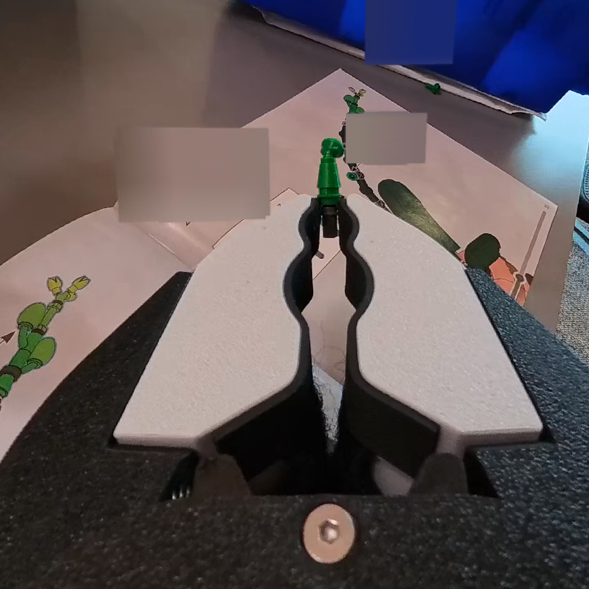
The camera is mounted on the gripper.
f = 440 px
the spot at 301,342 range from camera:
0.081 m.
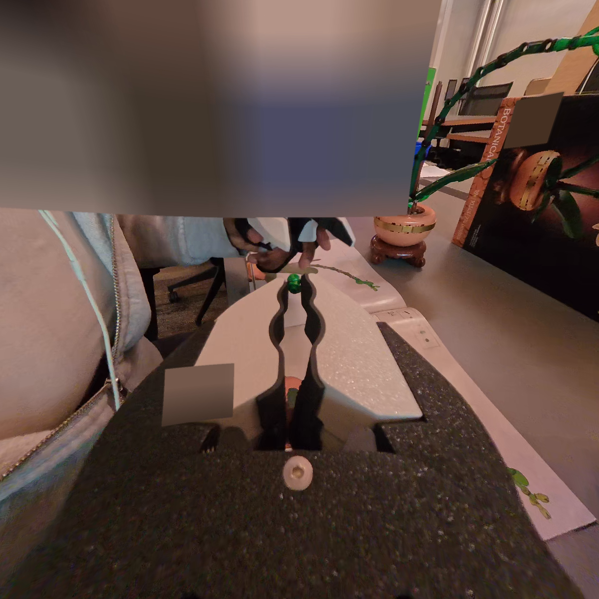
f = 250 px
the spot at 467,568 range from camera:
0.039 m.
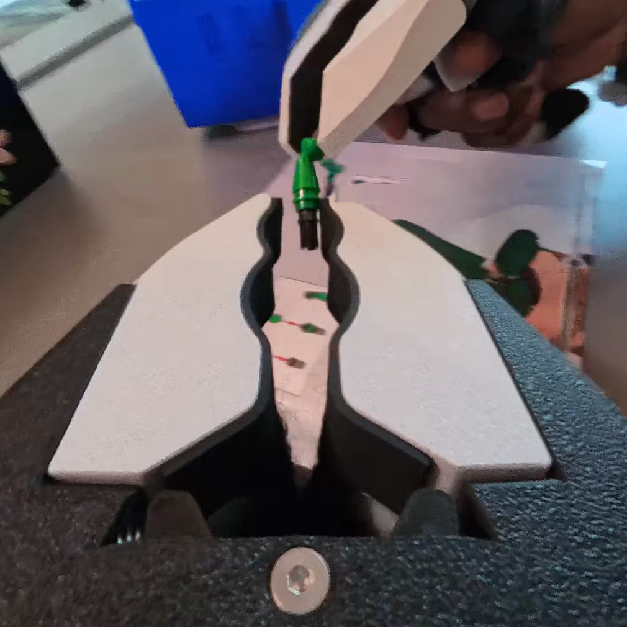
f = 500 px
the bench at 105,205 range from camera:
0.316 m.
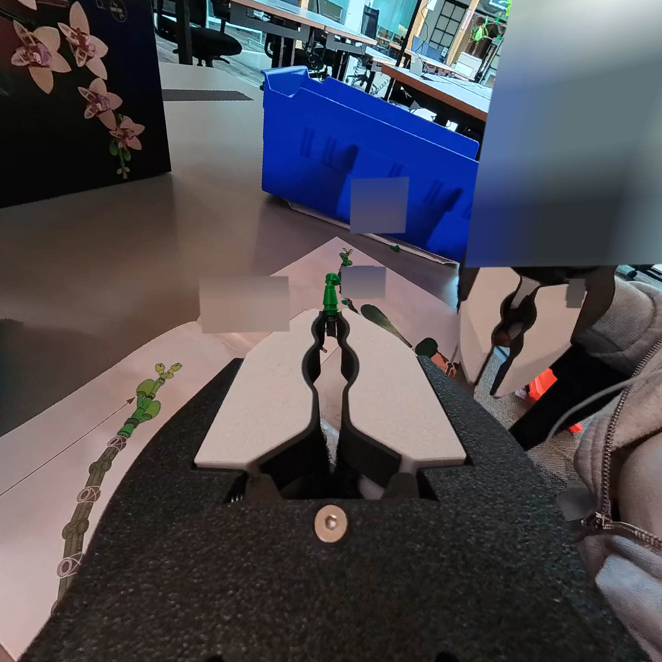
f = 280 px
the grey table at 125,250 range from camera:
0.214 m.
